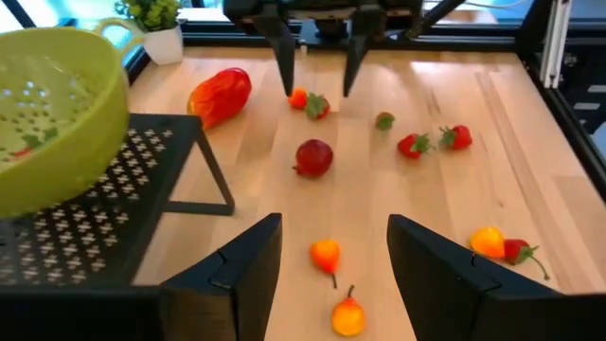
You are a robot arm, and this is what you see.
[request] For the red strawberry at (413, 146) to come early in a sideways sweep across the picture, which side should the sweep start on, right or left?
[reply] right
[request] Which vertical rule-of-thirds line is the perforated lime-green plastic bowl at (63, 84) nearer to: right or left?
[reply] left
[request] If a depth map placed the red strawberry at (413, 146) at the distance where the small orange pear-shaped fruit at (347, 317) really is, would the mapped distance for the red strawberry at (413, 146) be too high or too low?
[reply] too low
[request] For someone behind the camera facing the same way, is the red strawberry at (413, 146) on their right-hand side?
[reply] yes
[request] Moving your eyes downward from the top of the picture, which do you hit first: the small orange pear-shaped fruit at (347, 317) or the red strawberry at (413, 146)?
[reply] the red strawberry
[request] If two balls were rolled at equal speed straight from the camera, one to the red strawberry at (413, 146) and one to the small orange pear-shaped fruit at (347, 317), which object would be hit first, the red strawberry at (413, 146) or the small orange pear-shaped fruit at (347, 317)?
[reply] the small orange pear-shaped fruit
